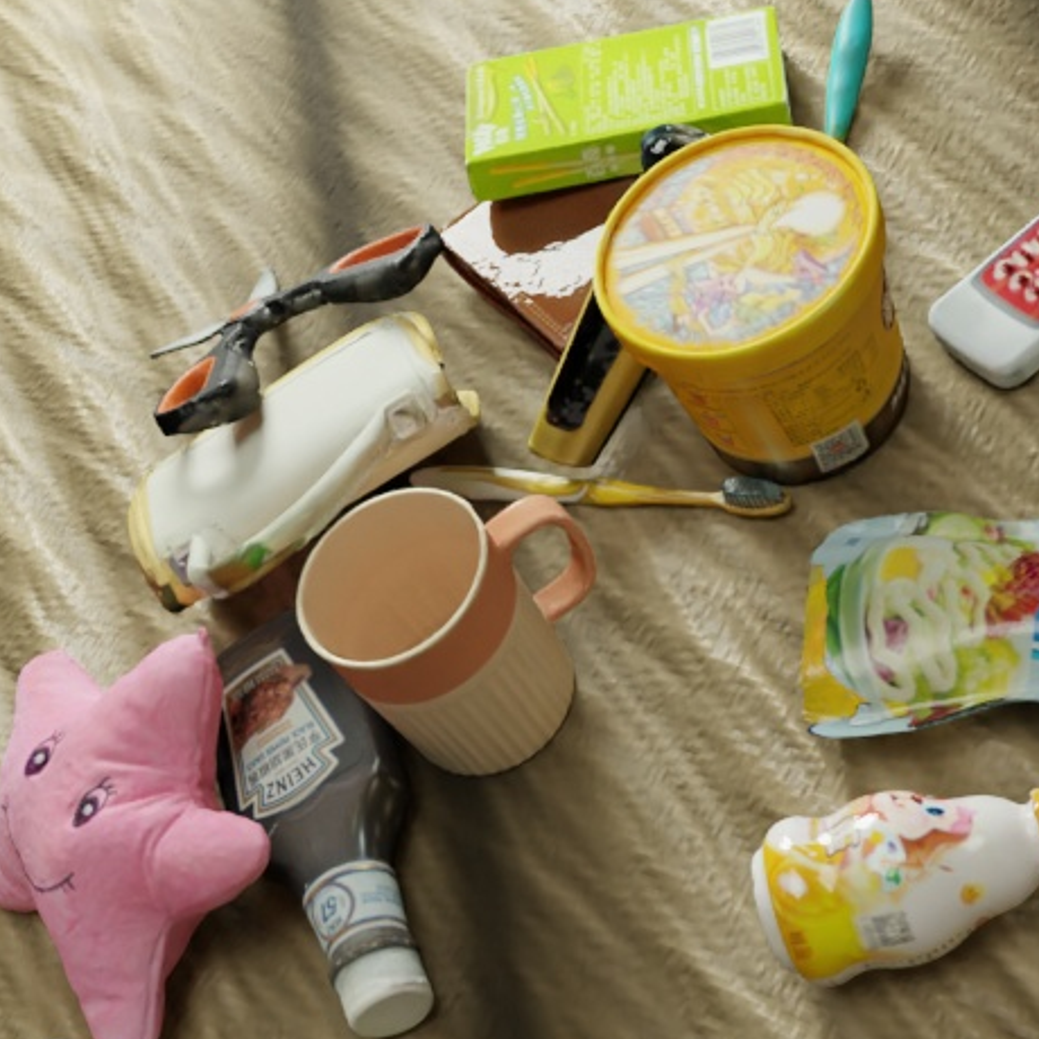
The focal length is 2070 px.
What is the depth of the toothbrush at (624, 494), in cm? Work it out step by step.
Edge pixels: (410, 482), (790, 499)
Real span across the view ≈ 17.0 cm
Span in pixels = √((790 - 410)² + (499 - 482)²) = 380 px
Distance = focal length · real span / span in pixels = 2070 · 17.0 / 380 = 92.6 cm
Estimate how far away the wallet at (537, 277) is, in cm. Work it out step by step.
Edge pixels: (624, 178), (556, 356)
Real span across the view ≈ 9.2 cm
Span in pixels = √((624 - 556)² + (356 - 178)²) = 191 px
Distance = focal length · real span / span in pixels = 2070 · 9.2 / 191 = 99.7 cm
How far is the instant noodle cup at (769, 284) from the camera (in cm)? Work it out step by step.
Edge pixels: (781, 126), (781, 482)
Real span across the view ≈ 15.0 cm
Span in pixels = 482 - 126 = 356 px
Distance = focal length · real span / span in pixels = 2070 · 15.0 / 356 = 87.2 cm
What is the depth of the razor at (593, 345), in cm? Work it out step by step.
Edge pixels: (693, 126), (565, 467)
Real span across the view ≈ 16.2 cm
Span in pixels = √((693 - 565)² + (467 - 126)²) = 364 px
Distance = focal length · real span / span in pixels = 2070 · 16.2 / 364 = 92.1 cm
